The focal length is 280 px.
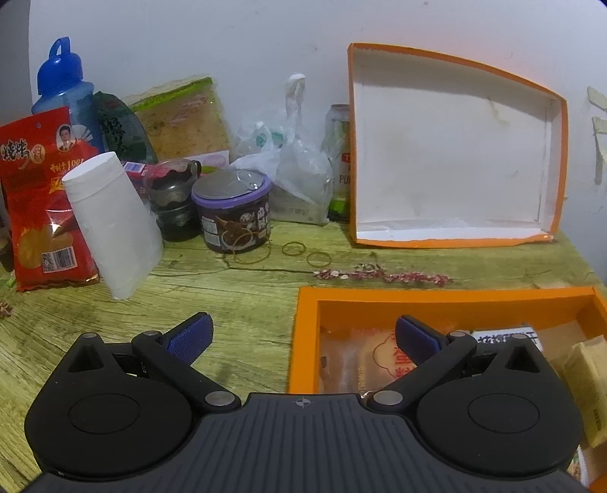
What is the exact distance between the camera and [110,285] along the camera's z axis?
0.927 ft

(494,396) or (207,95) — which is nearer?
(494,396)

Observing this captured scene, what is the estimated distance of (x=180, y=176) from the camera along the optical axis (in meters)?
0.38

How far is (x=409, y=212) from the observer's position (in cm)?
39.8

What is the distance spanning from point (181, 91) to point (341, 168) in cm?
29.3

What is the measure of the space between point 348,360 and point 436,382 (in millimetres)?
154

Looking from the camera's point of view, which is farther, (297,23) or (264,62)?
(264,62)

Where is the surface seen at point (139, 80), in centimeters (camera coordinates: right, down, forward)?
(-28.8, -29.7, 37.3)

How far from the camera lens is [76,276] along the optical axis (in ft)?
0.97

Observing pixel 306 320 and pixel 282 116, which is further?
pixel 282 116

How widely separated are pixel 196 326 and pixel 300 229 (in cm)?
30.8

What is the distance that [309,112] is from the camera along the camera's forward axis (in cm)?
40.4

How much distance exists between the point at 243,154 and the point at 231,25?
0.716 feet

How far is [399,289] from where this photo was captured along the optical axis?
0.32 m

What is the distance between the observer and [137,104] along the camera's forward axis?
393 millimetres

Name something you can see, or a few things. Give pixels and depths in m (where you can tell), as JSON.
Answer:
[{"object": "clear wrapped snack", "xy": [353, 360]}, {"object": "yellowish packet", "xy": [586, 383]}, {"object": "purple-lidded can", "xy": [235, 212], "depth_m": 0.334}, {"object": "red snack bag", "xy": [42, 197]}, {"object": "blue bottle", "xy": [63, 87]}, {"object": "box lid", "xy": [455, 152], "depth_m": 0.362}]

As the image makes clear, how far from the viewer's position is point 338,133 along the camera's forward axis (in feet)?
1.22

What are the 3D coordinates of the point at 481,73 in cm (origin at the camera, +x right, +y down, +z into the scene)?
(26.1, -26.0, 29.9)
